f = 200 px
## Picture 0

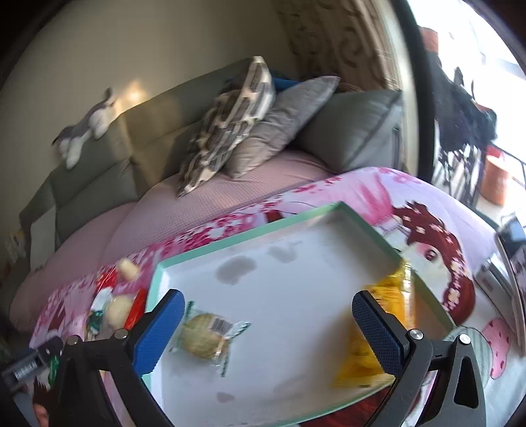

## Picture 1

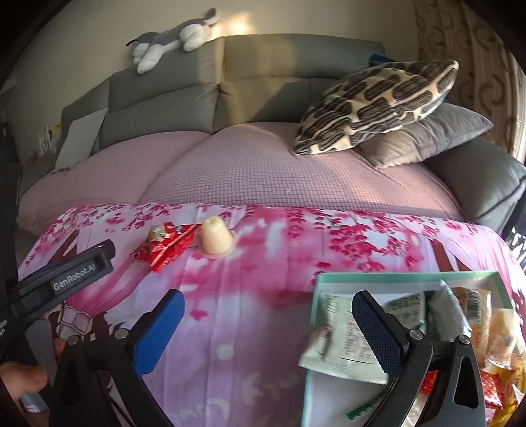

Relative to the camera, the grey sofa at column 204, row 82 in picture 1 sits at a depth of seventy-one centimetres.
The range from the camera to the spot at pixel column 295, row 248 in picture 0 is twenty-seven centimetres.
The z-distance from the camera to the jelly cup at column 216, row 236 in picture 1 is twenty-two centimetres.
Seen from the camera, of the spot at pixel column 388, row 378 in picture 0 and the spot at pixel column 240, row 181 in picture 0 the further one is the spot at pixel column 240, row 181 in picture 0.
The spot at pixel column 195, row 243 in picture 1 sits twenty-four centimetres from the camera.
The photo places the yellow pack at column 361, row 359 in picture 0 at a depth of twelve centimetres.
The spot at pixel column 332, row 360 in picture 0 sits fifteen centimetres from the camera.
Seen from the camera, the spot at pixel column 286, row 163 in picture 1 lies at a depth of thirty-seven centimetres.
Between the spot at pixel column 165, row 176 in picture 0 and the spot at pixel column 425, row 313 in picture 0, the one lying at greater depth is the spot at pixel column 165, row 176 in picture 0.
